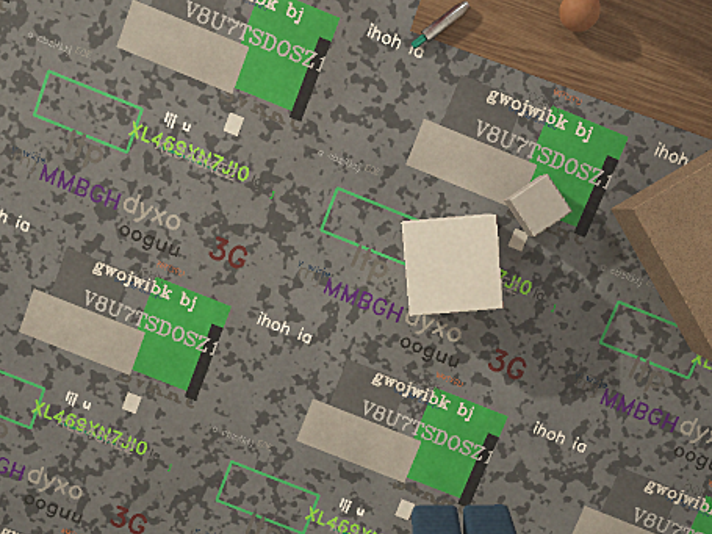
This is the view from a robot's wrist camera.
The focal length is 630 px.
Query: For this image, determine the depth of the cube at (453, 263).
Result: 403 millimetres
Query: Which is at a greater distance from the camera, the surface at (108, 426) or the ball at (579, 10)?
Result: the surface at (108, 426)
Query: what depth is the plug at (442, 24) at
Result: 440 millimetres
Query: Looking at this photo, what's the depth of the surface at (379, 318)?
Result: 472 millimetres
